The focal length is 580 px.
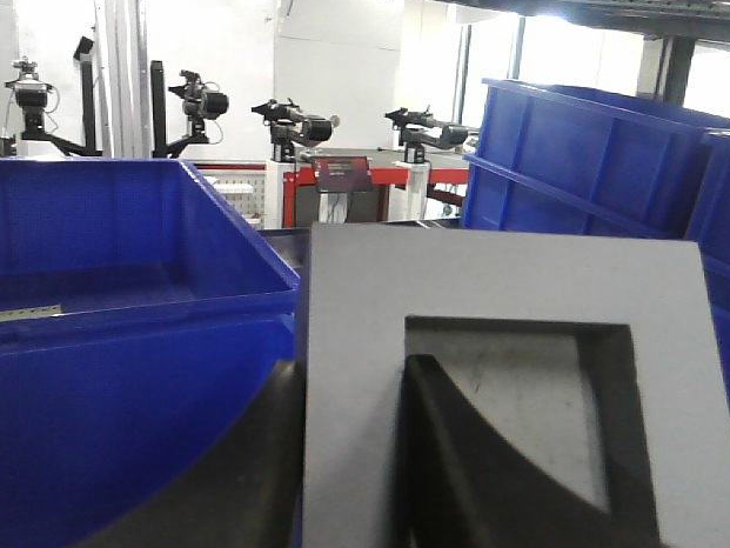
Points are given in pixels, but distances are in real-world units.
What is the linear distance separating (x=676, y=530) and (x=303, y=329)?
0.083 m

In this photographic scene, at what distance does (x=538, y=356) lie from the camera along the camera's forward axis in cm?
13.6

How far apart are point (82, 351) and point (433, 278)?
1.237 feet

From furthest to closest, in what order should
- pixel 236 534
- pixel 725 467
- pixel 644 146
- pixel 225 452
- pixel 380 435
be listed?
pixel 644 146 → pixel 725 467 → pixel 380 435 → pixel 225 452 → pixel 236 534

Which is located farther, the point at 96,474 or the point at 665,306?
the point at 96,474

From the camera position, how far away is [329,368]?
0.108 m

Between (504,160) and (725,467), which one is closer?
(725,467)

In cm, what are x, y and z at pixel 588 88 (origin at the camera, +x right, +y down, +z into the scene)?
(42.9, -35.7, 111.8)

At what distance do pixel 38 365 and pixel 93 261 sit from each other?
501mm

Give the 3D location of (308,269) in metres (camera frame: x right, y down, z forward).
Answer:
(-0.011, -0.001, 0.116)

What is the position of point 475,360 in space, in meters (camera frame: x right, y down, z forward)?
(0.024, 0.018, 0.125)

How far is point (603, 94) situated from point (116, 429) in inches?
39.51

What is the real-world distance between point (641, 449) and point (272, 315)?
0.404m

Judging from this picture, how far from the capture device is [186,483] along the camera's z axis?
0.075 metres

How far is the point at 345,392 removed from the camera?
0.107m

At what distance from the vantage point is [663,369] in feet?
0.413

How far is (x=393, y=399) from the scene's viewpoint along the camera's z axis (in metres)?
0.110

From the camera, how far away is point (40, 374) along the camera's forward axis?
41.5 cm

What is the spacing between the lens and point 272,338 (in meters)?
0.497

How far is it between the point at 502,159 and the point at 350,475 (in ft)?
3.539

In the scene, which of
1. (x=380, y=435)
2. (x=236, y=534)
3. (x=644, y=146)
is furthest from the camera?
(x=644, y=146)

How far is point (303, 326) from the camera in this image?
0.379 ft

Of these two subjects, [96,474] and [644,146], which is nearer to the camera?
[96,474]
